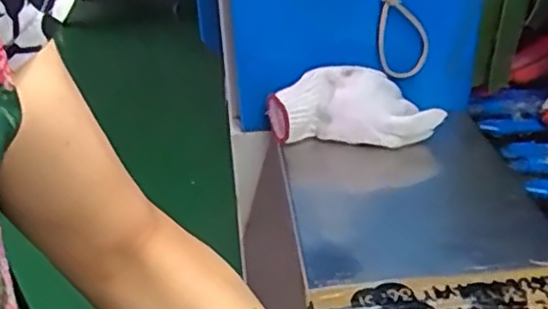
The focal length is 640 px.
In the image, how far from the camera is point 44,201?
1.127 ft

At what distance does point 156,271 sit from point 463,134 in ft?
1.493

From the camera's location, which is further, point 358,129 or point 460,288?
point 358,129

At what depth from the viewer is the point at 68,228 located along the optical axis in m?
0.357

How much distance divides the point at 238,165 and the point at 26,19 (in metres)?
0.545

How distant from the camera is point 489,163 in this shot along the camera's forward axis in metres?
0.699

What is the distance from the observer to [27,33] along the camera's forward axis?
0.858ft

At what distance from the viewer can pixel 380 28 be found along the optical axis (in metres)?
0.707

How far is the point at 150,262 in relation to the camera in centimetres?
39.2

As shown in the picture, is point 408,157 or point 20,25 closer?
point 20,25

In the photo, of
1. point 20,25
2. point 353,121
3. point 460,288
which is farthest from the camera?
point 353,121

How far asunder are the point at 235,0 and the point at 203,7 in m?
0.113

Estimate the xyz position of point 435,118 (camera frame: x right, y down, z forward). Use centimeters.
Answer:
(17.5, -3.9, 69.3)

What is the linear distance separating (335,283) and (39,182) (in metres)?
0.280

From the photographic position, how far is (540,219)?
0.613m

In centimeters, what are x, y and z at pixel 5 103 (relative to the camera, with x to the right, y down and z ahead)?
(-10.7, -2.0, 25.7)

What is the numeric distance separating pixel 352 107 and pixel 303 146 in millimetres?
74

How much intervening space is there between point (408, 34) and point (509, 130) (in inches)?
8.44

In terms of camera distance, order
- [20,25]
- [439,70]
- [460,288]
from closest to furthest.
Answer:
[20,25], [460,288], [439,70]

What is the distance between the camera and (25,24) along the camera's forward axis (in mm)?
258

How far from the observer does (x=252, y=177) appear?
802mm

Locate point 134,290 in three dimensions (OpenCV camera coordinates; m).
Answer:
(-0.084, 0.082, 0.388)

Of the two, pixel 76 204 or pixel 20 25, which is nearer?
pixel 20 25
